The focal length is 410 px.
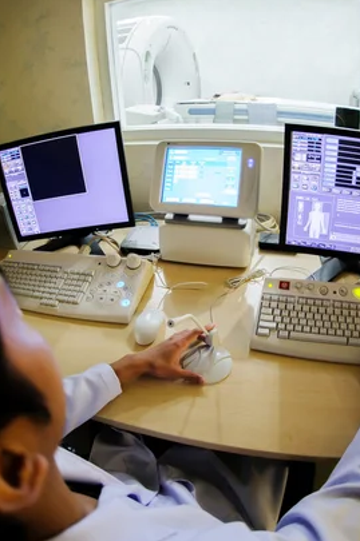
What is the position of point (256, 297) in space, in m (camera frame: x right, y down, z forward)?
(0.24, 0.09, 1.29)

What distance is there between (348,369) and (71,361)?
2.35 feet

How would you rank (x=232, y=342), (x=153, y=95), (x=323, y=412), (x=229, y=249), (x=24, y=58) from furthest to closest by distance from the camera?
1. (x=153, y=95)
2. (x=24, y=58)
3. (x=229, y=249)
4. (x=232, y=342)
5. (x=323, y=412)

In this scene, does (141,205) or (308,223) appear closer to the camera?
(308,223)

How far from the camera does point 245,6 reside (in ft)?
10.1

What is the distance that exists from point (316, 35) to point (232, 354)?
3.02 metres

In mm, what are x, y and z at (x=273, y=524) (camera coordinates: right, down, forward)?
(209, 566, 900)

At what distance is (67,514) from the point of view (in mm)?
556

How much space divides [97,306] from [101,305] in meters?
0.01

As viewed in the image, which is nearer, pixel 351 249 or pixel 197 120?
pixel 351 249

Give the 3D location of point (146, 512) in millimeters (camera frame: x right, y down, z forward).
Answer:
(-53, 387, 652)

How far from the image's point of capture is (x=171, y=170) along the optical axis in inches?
53.8

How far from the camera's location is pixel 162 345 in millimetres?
1042

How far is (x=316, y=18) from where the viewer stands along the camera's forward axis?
9.97ft

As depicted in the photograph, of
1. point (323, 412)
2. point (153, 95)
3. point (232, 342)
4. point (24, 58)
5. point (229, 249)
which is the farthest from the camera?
point (153, 95)

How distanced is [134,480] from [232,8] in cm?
339

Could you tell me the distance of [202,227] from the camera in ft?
4.50

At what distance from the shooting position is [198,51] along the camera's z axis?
11.3ft

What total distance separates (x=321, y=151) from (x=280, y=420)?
741 millimetres

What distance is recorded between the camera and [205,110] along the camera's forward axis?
1.96 meters

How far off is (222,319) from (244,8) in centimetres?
293

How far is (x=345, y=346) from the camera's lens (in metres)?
1.03

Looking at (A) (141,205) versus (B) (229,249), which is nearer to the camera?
(B) (229,249)
